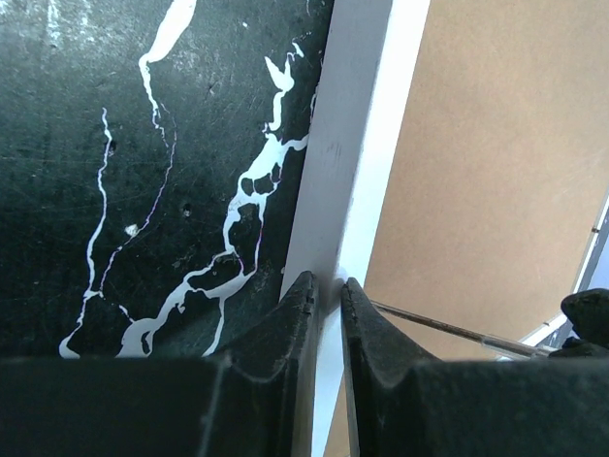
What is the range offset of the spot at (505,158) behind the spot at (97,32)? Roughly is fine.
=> approx. 13 cm
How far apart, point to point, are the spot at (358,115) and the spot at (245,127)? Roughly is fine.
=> approx. 3 cm
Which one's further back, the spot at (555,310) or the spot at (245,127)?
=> the spot at (555,310)
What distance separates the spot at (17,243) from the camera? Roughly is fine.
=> approx. 10 cm
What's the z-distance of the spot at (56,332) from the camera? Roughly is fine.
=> approx. 11 cm
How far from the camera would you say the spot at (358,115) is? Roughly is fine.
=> approx. 13 cm
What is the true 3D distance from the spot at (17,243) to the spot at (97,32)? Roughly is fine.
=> approx. 5 cm
